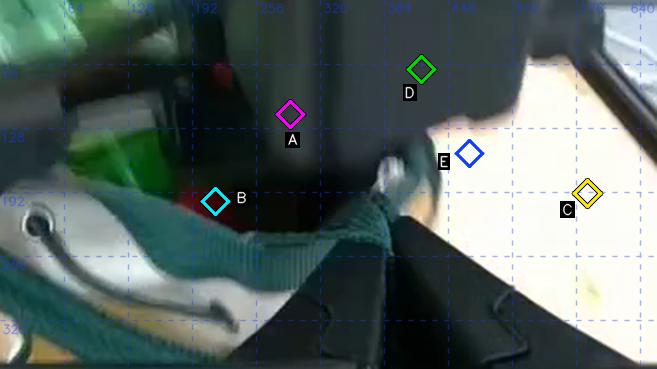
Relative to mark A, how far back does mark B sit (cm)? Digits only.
4.8
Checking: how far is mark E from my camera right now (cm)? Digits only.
39.9
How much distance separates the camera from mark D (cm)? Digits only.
10.6
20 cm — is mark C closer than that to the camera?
No.
